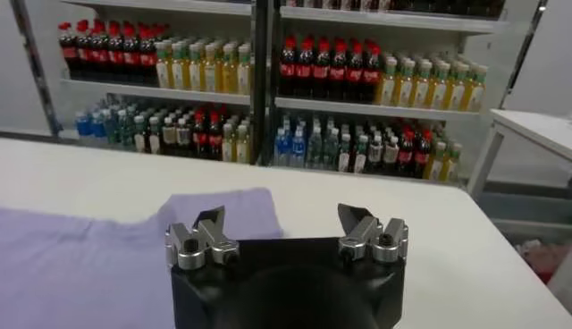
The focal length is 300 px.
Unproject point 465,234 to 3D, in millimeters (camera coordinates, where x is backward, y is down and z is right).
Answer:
(-419, 94, 254)

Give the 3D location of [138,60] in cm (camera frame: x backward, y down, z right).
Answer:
(-127.6, -47.3, -65.4)

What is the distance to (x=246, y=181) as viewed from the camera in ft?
1.645

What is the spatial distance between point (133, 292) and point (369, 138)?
1245 millimetres

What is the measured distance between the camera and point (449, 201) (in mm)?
492

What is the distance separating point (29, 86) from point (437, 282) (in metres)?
2.674

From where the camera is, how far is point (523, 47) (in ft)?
3.513

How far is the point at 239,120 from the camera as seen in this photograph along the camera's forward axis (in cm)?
148.0

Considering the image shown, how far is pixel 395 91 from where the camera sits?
1269 mm

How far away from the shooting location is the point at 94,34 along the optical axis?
125.5 cm

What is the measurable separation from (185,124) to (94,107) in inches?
20.51

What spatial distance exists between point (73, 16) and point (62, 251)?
1.509 meters

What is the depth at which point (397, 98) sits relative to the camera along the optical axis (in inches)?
50.17

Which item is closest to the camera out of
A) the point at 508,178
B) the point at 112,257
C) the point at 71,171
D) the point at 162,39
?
the point at 112,257

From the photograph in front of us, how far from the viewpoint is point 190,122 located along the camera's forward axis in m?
1.423

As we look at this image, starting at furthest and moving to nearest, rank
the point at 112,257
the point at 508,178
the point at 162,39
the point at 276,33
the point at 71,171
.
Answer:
1. the point at 508,178
2. the point at 162,39
3. the point at 276,33
4. the point at 71,171
5. the point at 112,257

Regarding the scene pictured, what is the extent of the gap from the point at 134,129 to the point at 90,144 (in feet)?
0.747

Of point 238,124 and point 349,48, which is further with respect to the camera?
point 238,124

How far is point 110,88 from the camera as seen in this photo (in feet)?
4.290

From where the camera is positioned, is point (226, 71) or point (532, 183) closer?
point (226, 71)

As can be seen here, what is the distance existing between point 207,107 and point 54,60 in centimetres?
68.6

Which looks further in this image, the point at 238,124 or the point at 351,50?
the point at 238,124

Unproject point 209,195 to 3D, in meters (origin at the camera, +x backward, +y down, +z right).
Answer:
(-0.455, 0.041, -0.121)
